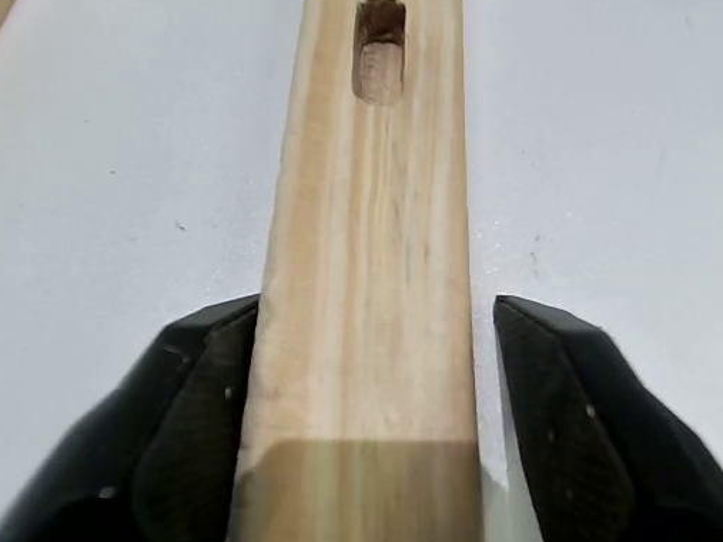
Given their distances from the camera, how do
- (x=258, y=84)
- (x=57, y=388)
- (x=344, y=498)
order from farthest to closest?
(x=258, y=84)
(x=57, y=388)
(x=344, y=498)

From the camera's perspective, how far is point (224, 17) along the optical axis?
130 millimetres

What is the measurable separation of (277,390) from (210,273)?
1.51 inches

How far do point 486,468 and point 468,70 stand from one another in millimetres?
103

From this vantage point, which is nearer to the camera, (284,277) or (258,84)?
(284,277)

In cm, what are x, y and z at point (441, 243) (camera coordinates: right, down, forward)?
(1.6, -0.6, 8.6)

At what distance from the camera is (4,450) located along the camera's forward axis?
9.3 centimetres

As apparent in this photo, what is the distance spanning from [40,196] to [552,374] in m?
0.124

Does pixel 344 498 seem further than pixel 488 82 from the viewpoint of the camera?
No

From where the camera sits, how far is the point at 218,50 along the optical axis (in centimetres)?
12.6

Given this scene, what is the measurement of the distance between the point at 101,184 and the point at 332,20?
0.229ft

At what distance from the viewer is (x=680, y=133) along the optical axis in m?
0.112

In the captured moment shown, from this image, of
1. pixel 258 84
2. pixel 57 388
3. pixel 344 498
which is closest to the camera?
pixel 344 498

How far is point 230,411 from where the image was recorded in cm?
7.9

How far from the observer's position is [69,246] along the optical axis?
4.22 inches

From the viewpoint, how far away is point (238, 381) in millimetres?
82

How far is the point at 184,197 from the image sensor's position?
4.32 inches

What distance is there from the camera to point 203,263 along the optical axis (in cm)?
10.3

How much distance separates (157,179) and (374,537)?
3.73 inches

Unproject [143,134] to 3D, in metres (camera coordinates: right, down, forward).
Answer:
(-0.056, -0.035, 0.117)

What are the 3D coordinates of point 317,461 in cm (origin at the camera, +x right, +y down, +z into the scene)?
(-0.7, 3.2, 7.3)

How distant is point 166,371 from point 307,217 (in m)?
0.039

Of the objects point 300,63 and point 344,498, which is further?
point 300,63
